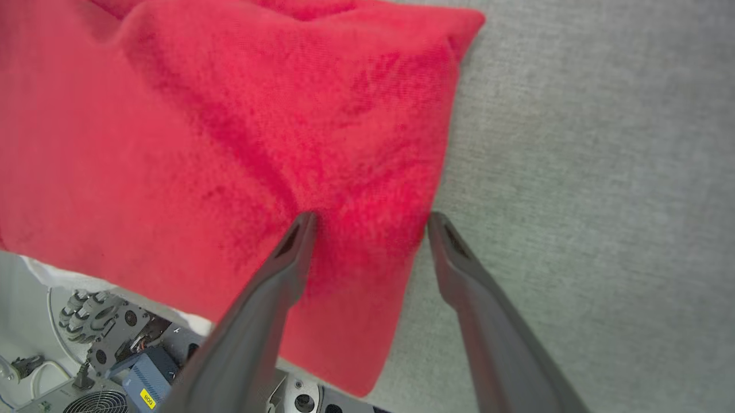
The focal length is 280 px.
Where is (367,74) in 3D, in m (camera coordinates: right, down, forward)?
(0.000, -0.046, 0.100)

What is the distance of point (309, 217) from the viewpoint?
10.4 centimetres

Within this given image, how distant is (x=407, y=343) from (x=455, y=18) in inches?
5.04

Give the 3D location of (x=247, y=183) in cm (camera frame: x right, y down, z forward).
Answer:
(-5.1, -0.9, 12.0)

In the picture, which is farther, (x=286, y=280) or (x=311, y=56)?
(x=311, y=56)

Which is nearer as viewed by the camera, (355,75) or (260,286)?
(260,286)

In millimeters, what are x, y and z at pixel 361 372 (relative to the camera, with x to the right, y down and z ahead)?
(-2, 79, 131)

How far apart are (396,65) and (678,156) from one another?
0.332 feet

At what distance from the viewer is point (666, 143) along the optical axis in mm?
91

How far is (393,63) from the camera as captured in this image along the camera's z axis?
97 mm

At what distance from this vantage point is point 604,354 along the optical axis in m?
0.104

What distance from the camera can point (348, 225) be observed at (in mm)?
113

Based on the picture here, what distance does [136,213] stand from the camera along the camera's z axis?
0.440 ft

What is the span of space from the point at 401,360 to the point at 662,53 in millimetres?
152

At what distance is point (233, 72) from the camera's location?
113 millimetres

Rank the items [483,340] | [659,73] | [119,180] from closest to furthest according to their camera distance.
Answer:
1. [483,340]
2. [659,73]
3. [119,180]

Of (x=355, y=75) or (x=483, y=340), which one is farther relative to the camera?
(x=355, y=75)

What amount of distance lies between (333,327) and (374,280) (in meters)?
0.032

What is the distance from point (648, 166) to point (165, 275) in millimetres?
208

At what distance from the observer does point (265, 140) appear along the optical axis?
116 millimetres

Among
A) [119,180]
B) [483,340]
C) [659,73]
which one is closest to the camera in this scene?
[483,340]

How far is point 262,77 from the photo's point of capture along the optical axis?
0.111 m

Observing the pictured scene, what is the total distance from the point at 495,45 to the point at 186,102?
0.125 meters
